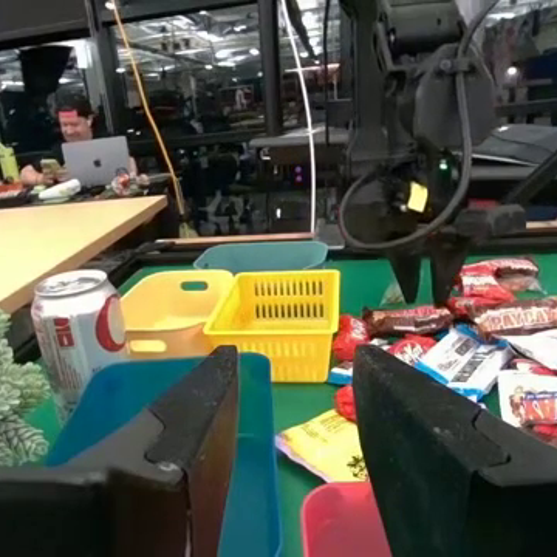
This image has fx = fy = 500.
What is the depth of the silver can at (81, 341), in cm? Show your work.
Actual size ≈ 6.2 cm
Opposite edges: (42, 353), (124, 330)
Apparent size = √((124 − 42)² + (353 − 330)²) = 85 px
Depth = focal length × actual size ÷ apparent size = 500 × 6.2 ÷ 85 = 36.5 cm
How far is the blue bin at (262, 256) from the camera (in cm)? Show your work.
Actual size ≈ 16.8 cm
Opposite edges: (195, 260), (326, 254)
Apparent size = √((326 − 195)² + (260 − 254)²) = 131 px
Depth = focal length × actual size ÷ apparent size = 500 × 16.8 ÷ 131 = 64.1 cm
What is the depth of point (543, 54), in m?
3.14
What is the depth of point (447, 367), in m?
0.42
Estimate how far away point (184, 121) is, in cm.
341.2
